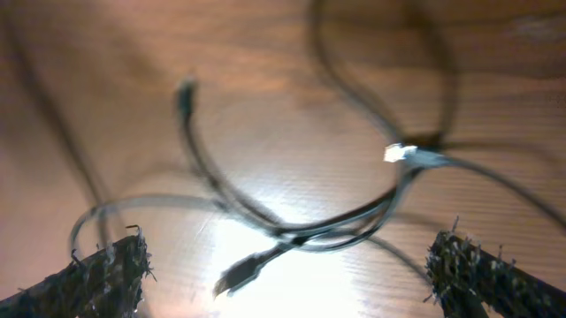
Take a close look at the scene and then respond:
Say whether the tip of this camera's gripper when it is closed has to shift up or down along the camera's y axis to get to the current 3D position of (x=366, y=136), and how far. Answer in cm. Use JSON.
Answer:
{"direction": "up", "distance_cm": 5.0}

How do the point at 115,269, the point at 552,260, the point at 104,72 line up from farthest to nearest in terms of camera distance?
the point at 104,72 → the point at 552,260 → the point at 115,269

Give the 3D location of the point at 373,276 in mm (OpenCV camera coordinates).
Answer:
(69, 89, 213)

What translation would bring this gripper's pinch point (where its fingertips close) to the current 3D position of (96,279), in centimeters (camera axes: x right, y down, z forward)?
(-4.6, -0.4, -2.4)

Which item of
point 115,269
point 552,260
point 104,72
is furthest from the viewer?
point 104,72

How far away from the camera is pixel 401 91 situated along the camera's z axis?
19.3cm

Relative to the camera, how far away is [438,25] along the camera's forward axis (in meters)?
0.184

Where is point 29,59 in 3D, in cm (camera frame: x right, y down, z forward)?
(-21.2, -8.3, 24.1)

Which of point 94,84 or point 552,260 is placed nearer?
point 552,260

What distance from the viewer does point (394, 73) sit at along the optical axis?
0.631 feet

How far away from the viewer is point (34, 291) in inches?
2.30

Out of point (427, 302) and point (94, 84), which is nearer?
point (427, 302)

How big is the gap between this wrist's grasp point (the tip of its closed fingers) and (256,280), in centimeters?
15.1

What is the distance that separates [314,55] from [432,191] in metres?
0.125

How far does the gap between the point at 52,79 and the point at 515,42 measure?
0.344 metres

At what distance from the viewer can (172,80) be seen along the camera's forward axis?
22.1 cm

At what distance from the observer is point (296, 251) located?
22.1 cm

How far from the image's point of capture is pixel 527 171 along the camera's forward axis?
0.186 meters

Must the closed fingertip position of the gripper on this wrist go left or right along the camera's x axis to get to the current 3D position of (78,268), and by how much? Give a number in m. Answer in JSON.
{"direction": "left", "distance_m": 0.049}

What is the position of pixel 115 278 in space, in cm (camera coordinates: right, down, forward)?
(-4.6, 3.4, 7.9)

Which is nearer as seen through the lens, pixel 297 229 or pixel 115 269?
pixel 115 269

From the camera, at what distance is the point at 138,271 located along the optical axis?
0.091 m

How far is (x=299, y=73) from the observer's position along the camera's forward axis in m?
0.203

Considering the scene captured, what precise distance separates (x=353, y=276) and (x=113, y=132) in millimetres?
223

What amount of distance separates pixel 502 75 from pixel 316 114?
0.121 m

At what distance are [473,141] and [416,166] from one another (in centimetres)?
3.9

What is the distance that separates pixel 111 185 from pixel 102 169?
0.054 ft
